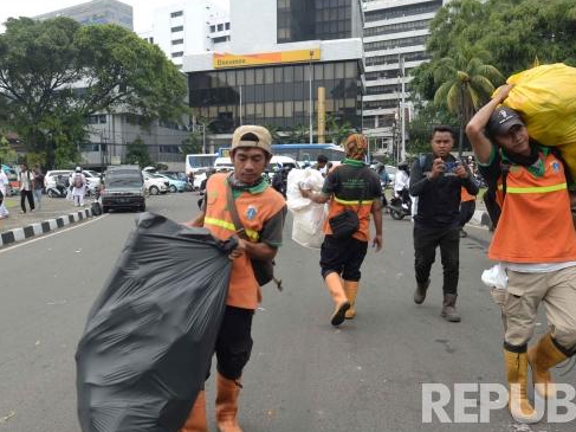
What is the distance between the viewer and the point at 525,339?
2905mm

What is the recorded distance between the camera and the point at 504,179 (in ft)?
9.58

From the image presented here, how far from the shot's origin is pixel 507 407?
10.2 feet

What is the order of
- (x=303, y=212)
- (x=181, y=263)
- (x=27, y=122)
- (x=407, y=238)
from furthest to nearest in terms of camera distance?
(x=27, y=122) → (x=407, y=238) → (x=303, y=212) → (x=181, y=263)

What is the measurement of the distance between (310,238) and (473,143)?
2.86 m

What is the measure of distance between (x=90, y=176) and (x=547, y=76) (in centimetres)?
3286

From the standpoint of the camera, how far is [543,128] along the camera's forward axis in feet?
8.45

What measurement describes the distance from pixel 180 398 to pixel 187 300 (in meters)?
0.39

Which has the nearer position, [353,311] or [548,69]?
[548,69]

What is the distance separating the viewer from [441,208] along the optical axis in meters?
5.11

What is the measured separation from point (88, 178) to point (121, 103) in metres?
11.9

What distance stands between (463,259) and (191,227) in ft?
22.6

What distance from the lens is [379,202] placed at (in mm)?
5323

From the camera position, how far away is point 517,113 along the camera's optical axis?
2.60 m

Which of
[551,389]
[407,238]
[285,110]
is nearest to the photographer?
[551,389]

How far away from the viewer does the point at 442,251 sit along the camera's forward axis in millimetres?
5209

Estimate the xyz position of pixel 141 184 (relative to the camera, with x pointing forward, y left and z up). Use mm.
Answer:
(20801, 5094, 1094)

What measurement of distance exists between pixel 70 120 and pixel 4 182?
2659 cm

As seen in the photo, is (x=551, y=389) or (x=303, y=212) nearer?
(x=551, y=389)

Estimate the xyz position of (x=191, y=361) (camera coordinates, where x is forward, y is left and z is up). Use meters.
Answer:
(2.31, 0.38, -0.59)

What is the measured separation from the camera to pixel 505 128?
8.36ft

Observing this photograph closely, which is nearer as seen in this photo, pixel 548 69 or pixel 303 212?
pixel 548 69

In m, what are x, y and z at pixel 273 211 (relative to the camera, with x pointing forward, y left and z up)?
(2.86, 0.06, 0.02)
